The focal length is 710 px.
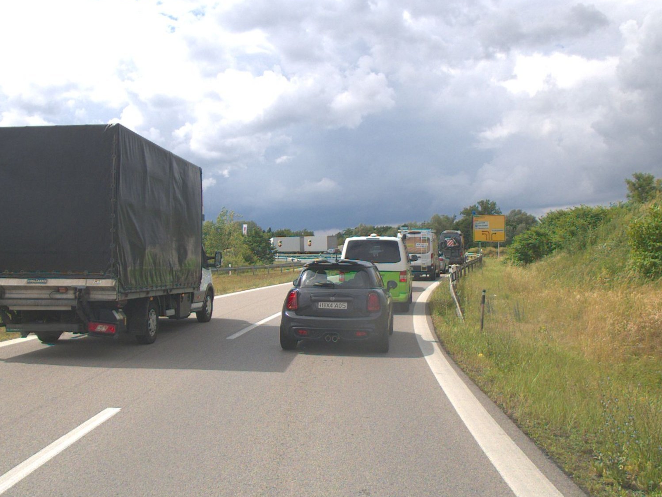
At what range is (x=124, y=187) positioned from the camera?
1032cm

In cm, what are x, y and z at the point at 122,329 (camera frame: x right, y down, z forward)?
(-332, 124, 1127)

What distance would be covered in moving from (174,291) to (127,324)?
6.09 feet

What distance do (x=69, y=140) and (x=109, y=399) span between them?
3.86m

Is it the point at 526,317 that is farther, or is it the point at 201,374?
the point at 526,317

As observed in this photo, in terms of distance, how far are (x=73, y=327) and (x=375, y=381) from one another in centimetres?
443

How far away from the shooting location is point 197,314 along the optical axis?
605 inches

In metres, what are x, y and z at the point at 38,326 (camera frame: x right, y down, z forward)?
(-4.23, 1.08, 10.15)

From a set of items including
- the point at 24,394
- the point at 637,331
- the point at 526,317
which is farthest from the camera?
the point at 526,317

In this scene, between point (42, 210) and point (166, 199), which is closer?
point (42, 210)

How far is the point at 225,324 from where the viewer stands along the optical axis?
15379 mm

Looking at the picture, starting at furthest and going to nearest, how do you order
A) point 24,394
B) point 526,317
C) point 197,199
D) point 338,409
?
point 526,317
point 197,199
point 24,394
point 338,409

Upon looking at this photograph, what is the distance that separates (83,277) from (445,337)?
267 inches

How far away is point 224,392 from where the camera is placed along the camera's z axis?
787 cm

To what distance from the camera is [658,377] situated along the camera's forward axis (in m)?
9.85

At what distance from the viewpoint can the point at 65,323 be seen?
424 inches

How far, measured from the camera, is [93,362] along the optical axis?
999 cm

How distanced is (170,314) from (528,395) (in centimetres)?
734

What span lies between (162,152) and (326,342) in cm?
417

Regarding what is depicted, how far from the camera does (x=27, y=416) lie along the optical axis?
6611 mm

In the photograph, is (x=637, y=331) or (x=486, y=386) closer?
(x=486, y=386)

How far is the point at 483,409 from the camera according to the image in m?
7.19

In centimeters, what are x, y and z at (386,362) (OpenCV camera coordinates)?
(81, 158, 1045)
